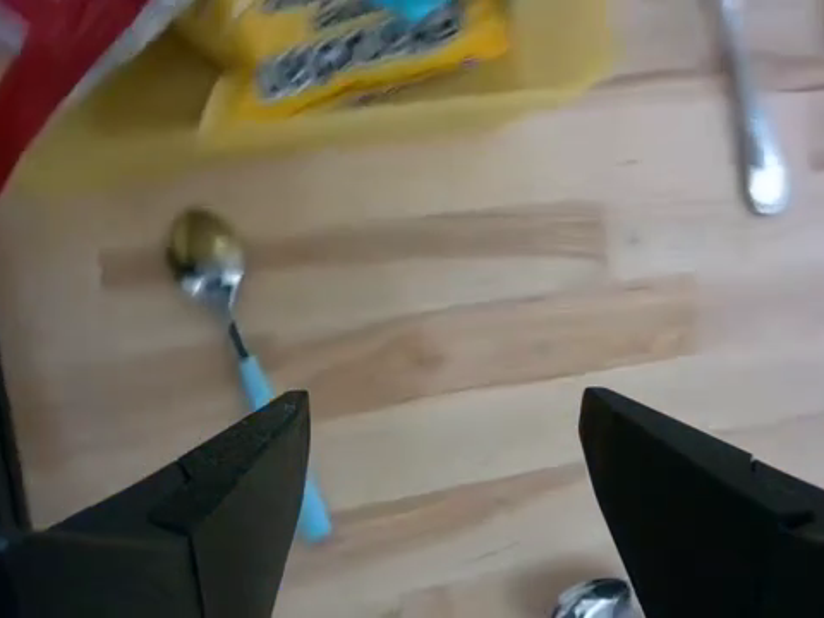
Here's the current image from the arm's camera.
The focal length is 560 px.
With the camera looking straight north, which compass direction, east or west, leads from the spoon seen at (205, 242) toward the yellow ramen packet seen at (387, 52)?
East.
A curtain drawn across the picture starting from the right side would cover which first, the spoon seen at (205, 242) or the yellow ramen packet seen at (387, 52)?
The yellow ramen packet.
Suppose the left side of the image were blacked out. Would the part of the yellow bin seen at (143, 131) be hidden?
Yes.
